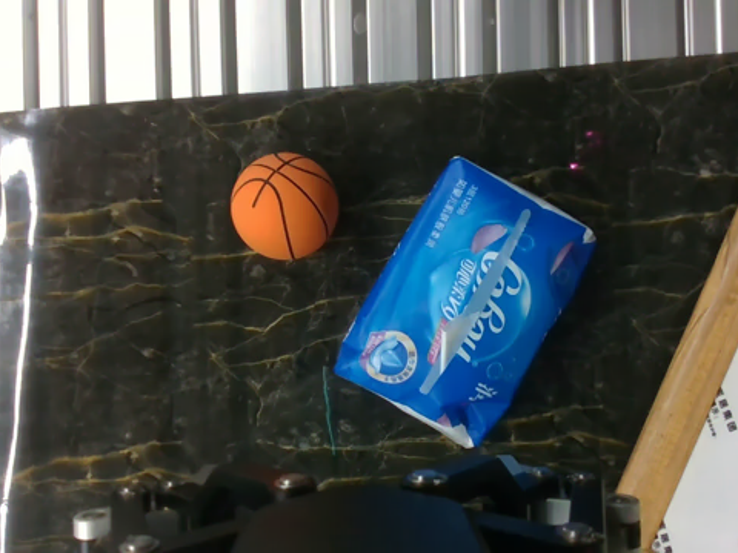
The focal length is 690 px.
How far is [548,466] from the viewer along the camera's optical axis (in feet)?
1.40

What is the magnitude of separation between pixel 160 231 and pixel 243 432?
0.433ft

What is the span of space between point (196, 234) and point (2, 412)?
157 millimetres

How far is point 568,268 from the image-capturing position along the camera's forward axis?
0.38 metres

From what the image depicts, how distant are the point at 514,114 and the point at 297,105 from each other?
5.22 inches

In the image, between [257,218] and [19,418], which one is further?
[19,418]

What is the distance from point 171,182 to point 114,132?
4.5 centimetres

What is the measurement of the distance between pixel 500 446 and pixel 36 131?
1.112 feet

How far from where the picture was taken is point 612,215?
42.5cm

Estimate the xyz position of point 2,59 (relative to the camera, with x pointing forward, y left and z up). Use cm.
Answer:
(42.0, 22.1, 13.1)

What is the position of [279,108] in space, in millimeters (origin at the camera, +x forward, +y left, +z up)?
(422, 55, 103)

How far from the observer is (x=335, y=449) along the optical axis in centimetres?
42.4

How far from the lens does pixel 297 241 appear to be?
14.71 inches

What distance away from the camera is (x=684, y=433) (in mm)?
401

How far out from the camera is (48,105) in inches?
16.55

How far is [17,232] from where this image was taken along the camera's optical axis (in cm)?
41.8

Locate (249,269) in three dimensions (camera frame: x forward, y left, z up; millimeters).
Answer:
(422, 72, 4)

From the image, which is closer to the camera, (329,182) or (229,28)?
(329,182)

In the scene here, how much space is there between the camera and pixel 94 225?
419 millimetres

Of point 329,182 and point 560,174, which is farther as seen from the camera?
point 560,174
